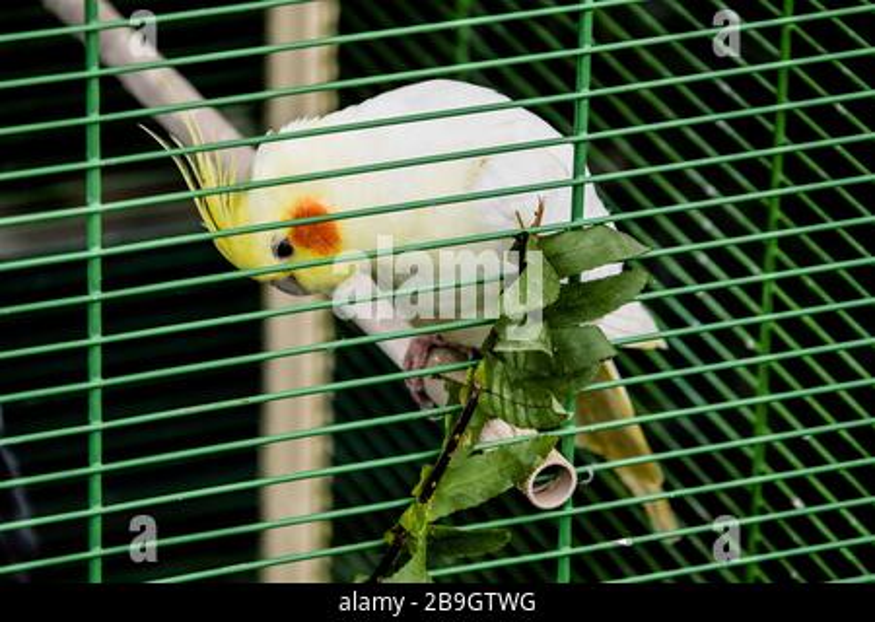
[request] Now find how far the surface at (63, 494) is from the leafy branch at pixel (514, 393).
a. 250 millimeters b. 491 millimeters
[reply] b
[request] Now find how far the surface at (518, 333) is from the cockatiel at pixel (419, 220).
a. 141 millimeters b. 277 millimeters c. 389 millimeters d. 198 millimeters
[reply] a
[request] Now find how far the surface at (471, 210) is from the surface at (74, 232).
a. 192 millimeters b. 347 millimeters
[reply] b
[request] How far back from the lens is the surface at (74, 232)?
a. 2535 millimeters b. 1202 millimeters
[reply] b
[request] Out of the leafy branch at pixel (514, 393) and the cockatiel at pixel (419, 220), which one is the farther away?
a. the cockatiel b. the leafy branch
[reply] a
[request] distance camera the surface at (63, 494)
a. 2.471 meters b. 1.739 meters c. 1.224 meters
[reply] c
